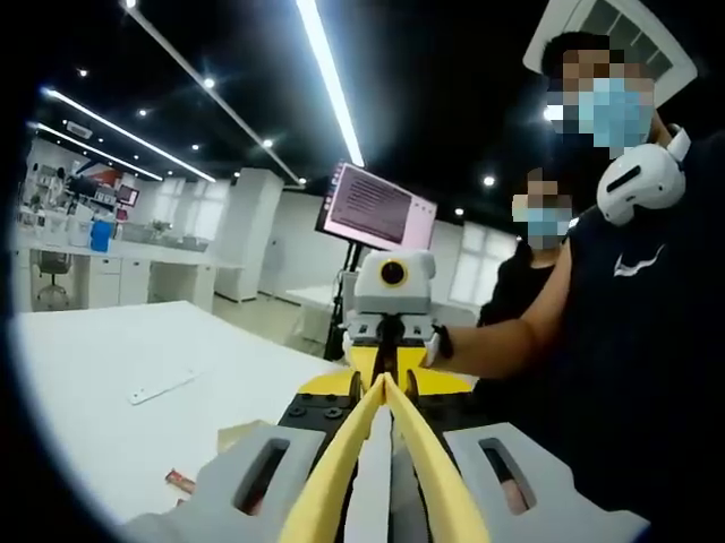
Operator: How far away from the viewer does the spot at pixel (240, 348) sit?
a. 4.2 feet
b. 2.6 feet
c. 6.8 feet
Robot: b
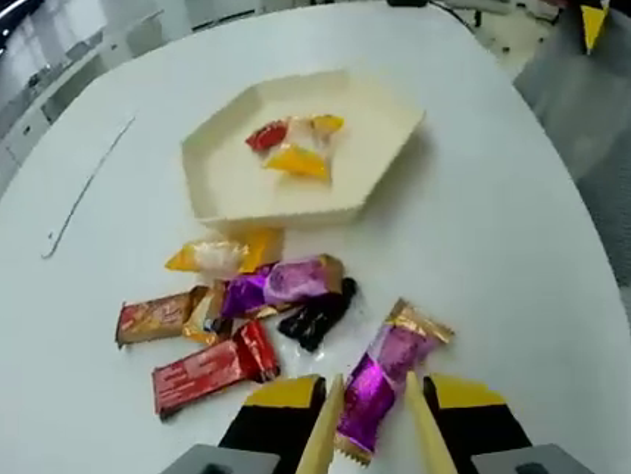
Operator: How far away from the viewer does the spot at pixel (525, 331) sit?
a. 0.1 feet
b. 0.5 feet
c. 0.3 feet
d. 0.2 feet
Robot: b
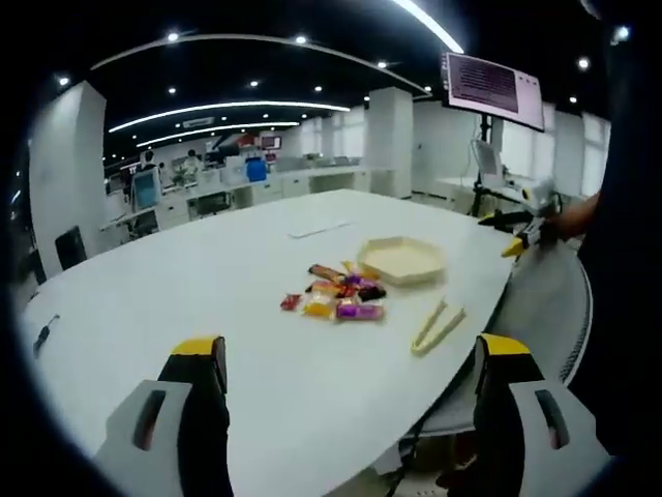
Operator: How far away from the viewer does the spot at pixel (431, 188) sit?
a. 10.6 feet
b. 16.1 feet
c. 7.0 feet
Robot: b
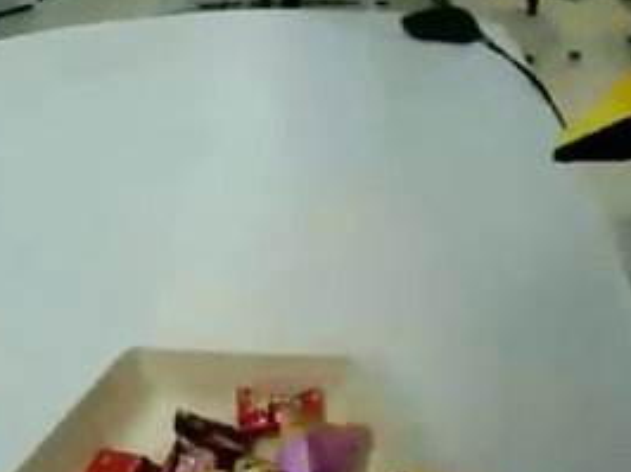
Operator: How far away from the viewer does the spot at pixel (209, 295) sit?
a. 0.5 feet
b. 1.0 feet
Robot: b
